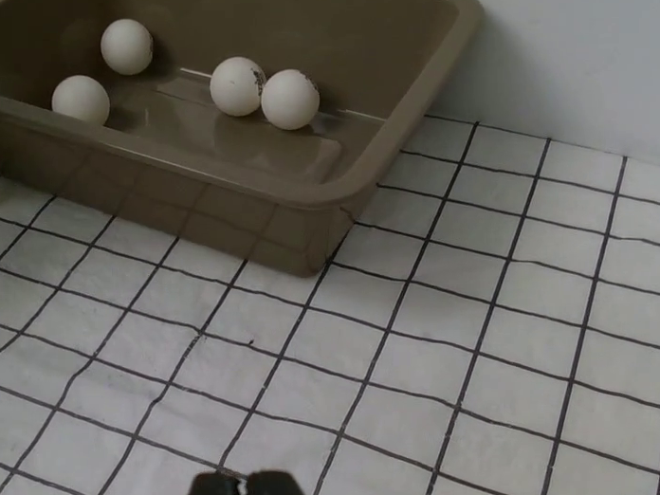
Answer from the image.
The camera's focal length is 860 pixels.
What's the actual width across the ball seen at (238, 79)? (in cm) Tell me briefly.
The estimated width of the ball seen at (238, 79) is 3.8 centimeters.
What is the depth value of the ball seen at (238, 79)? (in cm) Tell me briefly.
From the lens, the ball seen at (238, 79) is about 60.7 centimeters away.
